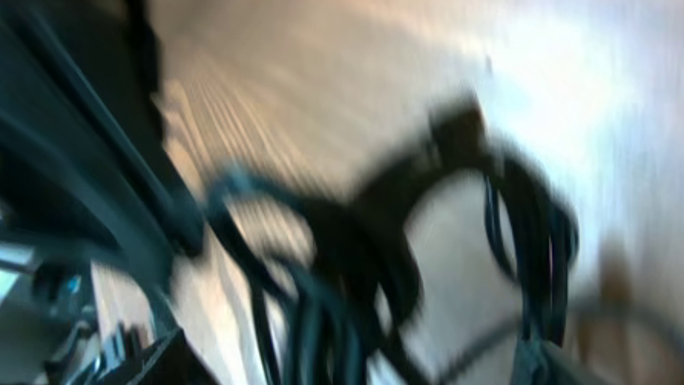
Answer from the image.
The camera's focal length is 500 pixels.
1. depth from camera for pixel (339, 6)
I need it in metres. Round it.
About 0.44 m
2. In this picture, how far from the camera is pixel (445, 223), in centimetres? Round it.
About 28 cm
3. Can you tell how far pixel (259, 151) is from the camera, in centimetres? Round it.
About 44 cm
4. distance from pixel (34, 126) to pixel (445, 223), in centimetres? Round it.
About 21 cm
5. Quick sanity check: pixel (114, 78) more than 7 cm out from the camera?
Yes
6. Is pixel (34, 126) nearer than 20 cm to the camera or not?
Yes
